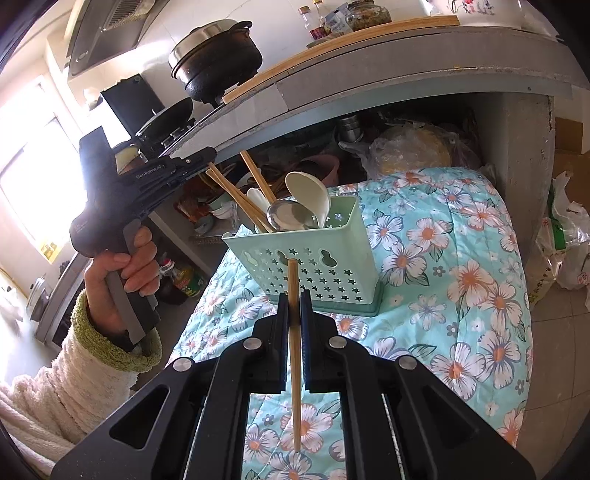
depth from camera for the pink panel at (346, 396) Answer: I don't see the pink panel anywhere in the frame.
Check: the point at (420, 186) nearer than 0.5 meters to camera? Write 1 for yes and 0 for no. Answer: 1
How far off is the mint green perforated utensil holder at (317, 266) from whoever took this picture? Answer: Close to 0.253 meters.
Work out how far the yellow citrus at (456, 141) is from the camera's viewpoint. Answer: I don't see the yellow citrus anywhere in the frame.
At which pixel can you see a floral quilt, and how far away, in meters? Answer: (461, 259), 0.241 meters
How far does the point at (443, 173) lie from the point of view of this shot? Answer: The point at (443, 173) sits about 0.362 meters away.
